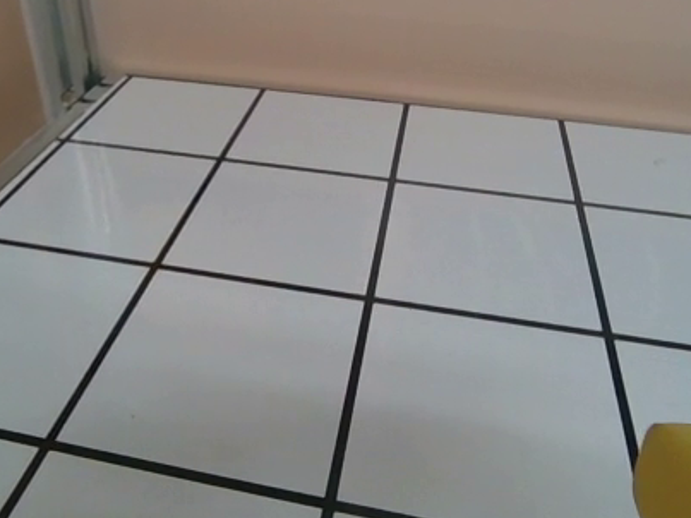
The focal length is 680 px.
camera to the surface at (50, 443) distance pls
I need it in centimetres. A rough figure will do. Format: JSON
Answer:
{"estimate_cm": 23}
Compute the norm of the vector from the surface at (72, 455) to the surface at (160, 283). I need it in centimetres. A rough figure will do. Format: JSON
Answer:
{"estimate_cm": 9}
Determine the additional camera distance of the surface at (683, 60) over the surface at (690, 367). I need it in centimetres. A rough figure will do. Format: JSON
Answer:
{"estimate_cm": 17}
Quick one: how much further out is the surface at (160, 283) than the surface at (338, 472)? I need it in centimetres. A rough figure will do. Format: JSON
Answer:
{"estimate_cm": 7}
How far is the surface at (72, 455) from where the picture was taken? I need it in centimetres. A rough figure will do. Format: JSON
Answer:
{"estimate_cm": 23}
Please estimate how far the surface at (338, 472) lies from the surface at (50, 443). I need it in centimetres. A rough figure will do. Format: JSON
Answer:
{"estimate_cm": 10}
